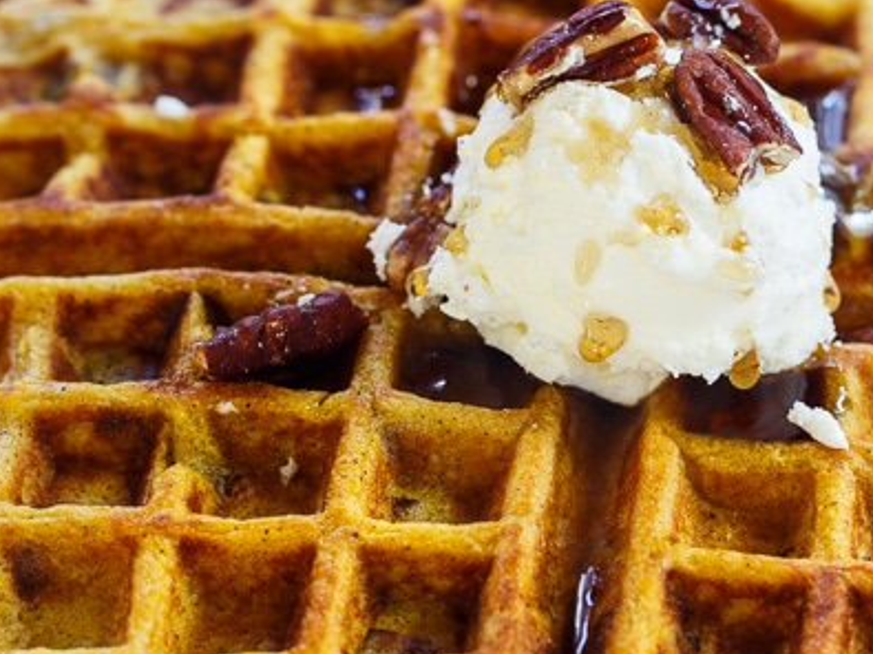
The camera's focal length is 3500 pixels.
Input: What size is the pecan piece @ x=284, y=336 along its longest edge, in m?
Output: It measures roughly 0.021 m.
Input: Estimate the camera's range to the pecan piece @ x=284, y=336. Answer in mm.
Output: The camera is 441 mm from the pecan piece @ x=284, y=336.
